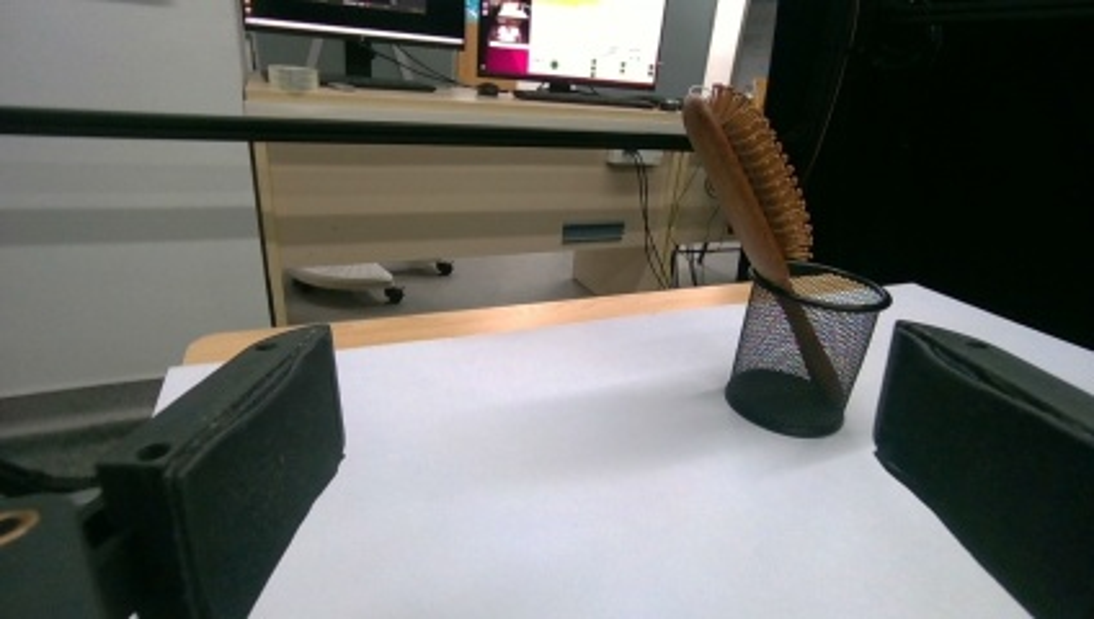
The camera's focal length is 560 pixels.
Query: Compared with the spot now at the image centre, does the cup slip out of the picture earlier or later when the camera turns left?
Result: earlier
Query: Which way, right or left, should the cup be pushed, as seen from the camera, to bring it to the middle of the picture?
Result: left
